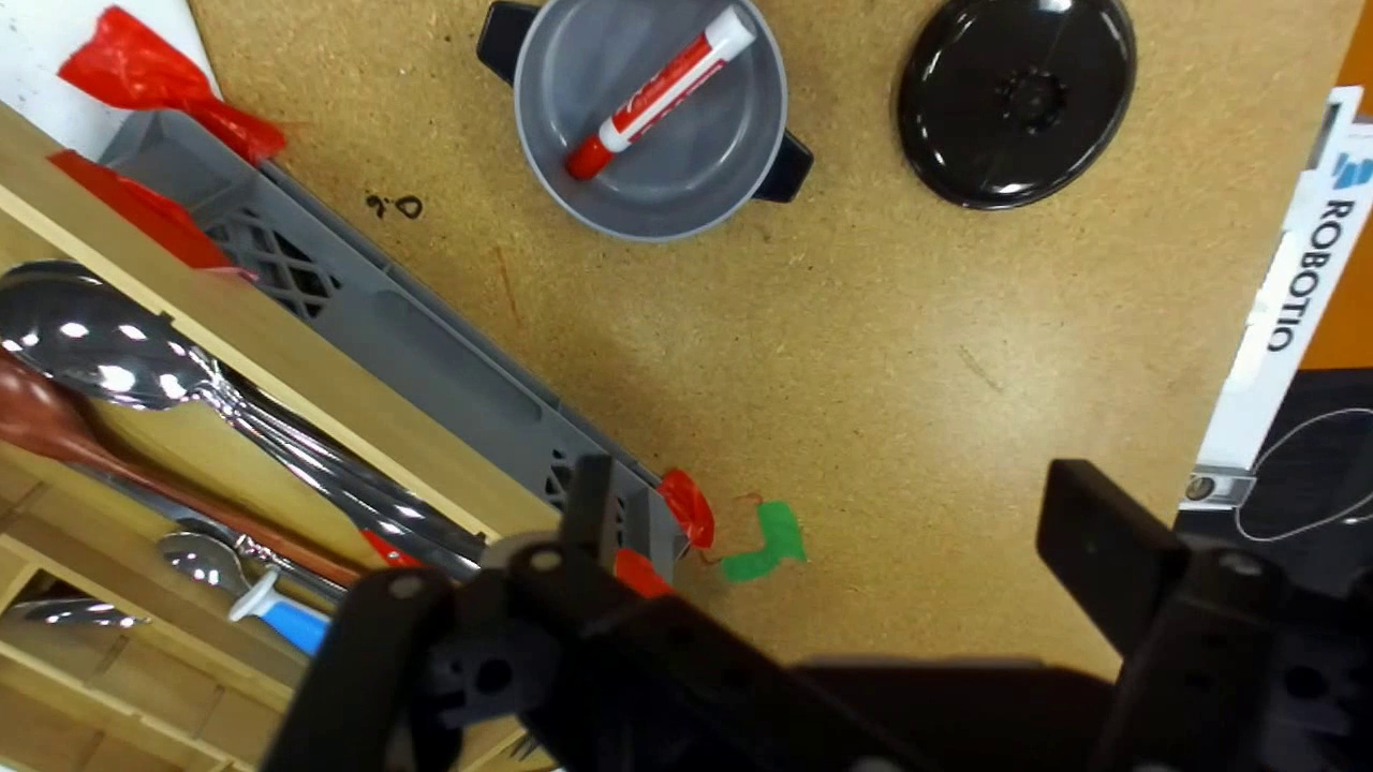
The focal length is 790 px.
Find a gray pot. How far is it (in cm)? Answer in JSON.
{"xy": [574, 49], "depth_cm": 39.9}
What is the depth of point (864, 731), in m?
0.074
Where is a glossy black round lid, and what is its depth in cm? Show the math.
Pixel: (1017, 78)
Edge pixels: (898, 104), (1126, 104)
Apparent size = 1126 - 898 = 228 px
Physical size ≈ 11.6 cm
Distance from the camera = focal length × physical size / apparent size = 790 × 11.6 / 228 = 40.2 cm
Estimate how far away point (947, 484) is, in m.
0.551
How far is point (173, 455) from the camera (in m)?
0.361
